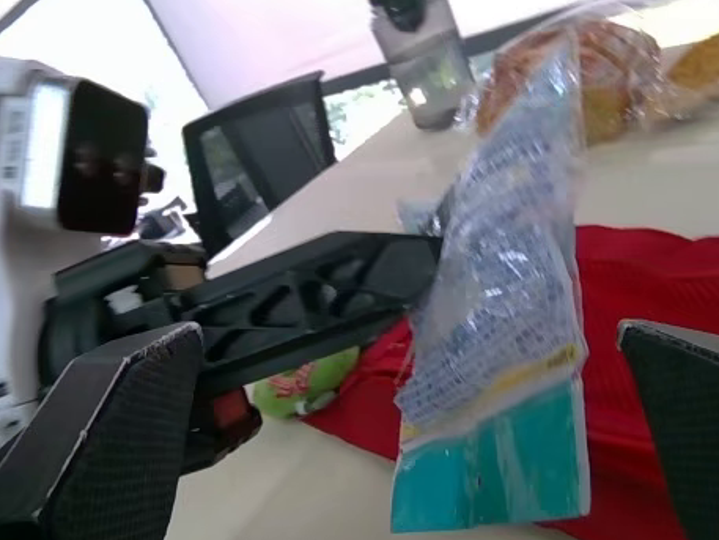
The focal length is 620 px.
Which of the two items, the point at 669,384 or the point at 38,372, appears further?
the point at 38,372

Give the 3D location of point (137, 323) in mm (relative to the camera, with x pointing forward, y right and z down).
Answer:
(171, -63, 15)

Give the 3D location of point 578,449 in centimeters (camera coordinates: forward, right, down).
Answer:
(11.3, 4.1, 3.4)

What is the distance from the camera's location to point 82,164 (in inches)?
7.19

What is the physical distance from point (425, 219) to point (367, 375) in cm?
19.7

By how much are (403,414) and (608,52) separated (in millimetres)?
411

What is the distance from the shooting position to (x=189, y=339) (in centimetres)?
10.0

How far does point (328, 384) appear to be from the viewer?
368mm

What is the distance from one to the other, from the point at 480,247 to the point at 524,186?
0.059 feet

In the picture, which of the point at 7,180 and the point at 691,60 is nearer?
the point at 7,180

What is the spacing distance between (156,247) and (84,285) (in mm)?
24

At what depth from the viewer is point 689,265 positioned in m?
0.306

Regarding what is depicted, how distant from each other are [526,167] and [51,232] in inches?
5.63

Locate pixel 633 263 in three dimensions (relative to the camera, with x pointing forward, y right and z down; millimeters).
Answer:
(320, 142, -3)

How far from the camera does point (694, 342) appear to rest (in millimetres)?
84

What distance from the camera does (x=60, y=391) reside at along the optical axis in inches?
2.80

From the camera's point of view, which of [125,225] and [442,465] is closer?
[442,465]

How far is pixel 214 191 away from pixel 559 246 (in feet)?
3.679

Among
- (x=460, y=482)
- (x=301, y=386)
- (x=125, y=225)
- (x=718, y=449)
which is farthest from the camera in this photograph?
(x=301, y=386)

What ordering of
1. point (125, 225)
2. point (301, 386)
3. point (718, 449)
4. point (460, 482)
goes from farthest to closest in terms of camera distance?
point (301, 386) > point (125, 225) > point (460, 482) > point (718, 449)

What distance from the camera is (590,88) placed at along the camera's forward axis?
0.466 meters

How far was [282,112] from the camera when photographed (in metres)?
1.047

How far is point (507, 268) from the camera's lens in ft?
0.477
